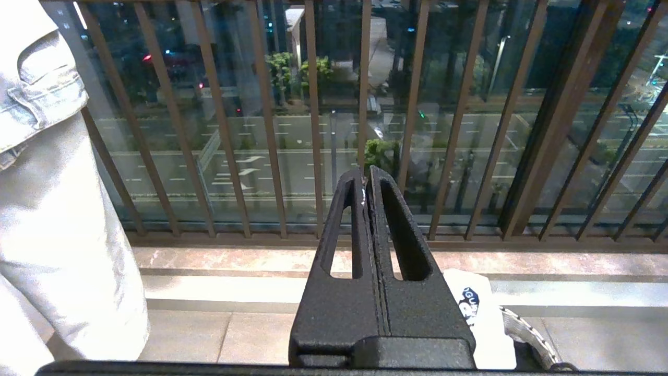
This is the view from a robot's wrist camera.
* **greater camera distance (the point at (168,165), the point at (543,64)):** the point at (168,165)
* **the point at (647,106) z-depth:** 88.2cm
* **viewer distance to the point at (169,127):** 95.8cm
